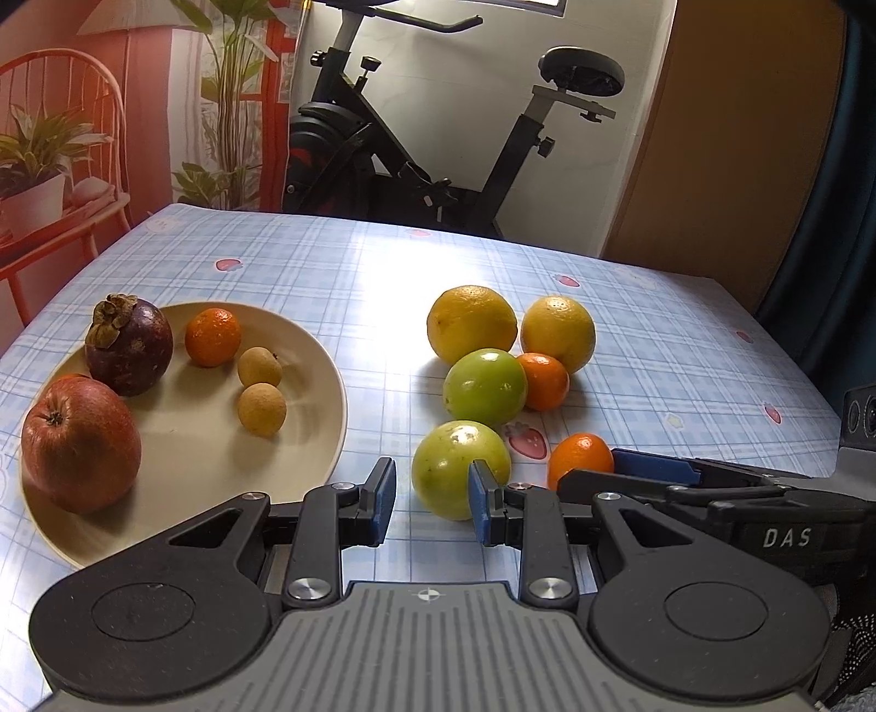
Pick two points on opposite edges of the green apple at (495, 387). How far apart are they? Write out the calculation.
Real size ~ 4.7 cm
Opposite edges: (446, 378), (527, 393)
Size in pixels = sqrt((527 - 446)**2 + (393 - 378)**2) = 82 px
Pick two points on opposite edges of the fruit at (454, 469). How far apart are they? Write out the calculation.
Real size ~ 4.5 cm
Opposite edges: (422, 501), (494, 432)
Size in pixels = sqrt((494 - 422)**2 + (501 - 432)**2) = 100 px
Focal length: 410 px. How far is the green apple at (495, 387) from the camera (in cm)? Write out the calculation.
Distance = focal length * real size / size in pixels = 410 * 4.7 / 82 = 23.5 cm
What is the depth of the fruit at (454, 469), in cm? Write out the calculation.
Distance = focal length * real size / size in pixels = 410 * 4.5 / 100 = 18.4 cm
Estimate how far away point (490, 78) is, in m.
1.036
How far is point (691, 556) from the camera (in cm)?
6.0
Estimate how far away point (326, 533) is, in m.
0.080
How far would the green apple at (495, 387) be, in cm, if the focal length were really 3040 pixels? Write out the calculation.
Distance = focal length * real size / size in pixels = 3040 * 4.7 / 82 = 174.2 cm
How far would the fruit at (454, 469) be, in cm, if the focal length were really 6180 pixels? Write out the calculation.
Distance = focal length * real size / size in pixels = 6180 * 4.5 / 100 = 278.1 cm
